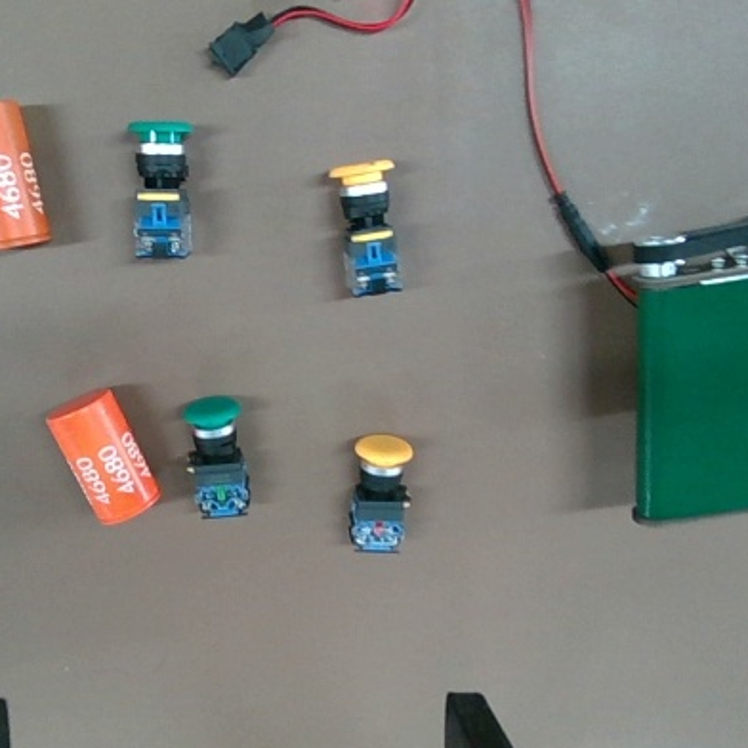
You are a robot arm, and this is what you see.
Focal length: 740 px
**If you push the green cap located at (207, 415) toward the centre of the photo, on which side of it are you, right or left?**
left

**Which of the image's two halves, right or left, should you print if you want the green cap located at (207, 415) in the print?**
left

